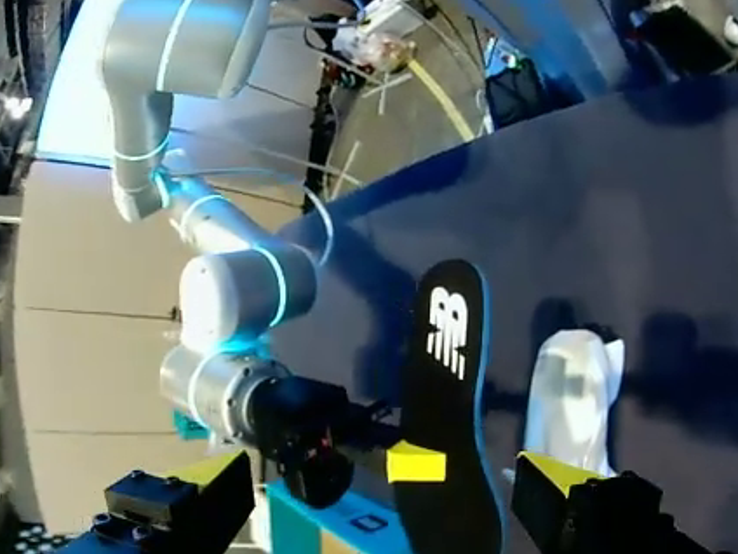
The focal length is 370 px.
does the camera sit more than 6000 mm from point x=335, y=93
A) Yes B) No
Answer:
B
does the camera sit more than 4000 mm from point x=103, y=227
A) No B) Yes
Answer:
A
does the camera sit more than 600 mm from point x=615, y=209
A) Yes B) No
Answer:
B
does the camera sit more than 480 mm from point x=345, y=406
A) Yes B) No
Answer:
B
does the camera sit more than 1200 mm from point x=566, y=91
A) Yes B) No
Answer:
B
